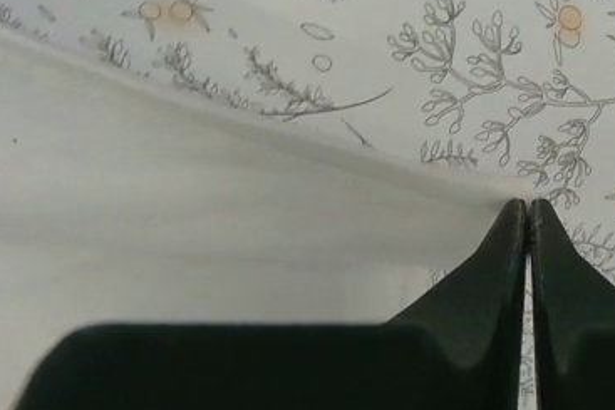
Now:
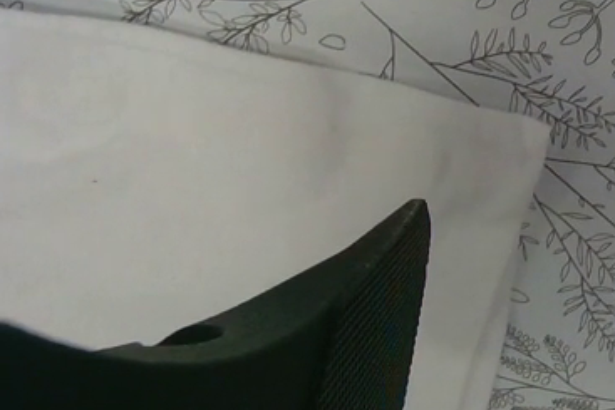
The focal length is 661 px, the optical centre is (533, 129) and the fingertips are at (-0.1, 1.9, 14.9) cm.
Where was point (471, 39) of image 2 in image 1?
[421, 147]
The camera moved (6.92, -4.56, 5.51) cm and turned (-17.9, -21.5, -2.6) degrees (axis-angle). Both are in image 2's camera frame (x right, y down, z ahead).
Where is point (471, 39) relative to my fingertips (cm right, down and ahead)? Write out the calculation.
In image 1: (421, 147)
Lens distortion: small
With the camera's turn undone = (421, 147) rotated by (17.9, 21.5, 2.6) degrees = (679, -68)
Shift in x = 679 − 471 = 208 px
Pixels from centre = 679 − 533 = 146 px
Depth = (focal length × move right − pixels from centre × move ahead) / shift = (661 × 6.92 − 146 × 5.51) / 208 = (4574.12 − 804.46) / 208 = 3769.66 / 208 = 18.1 cm
Right of the camera = (x − centre x) × depth / focal length = (471 − 533) × 18.1 / 661 = -1.7 cm
Down from the camera = (y − centre y) × depth / focal length = (39 − 129) × 18.1 / 661 = -2.5 cm
Offset = (right, down, depth) − fingertips = (-1.7, -2.5, 18.1) − (-0.1, 1.9, 14.9) = (-1.6, -4.4, 3.2) cm
Would the fingertips close on that exact spot? no
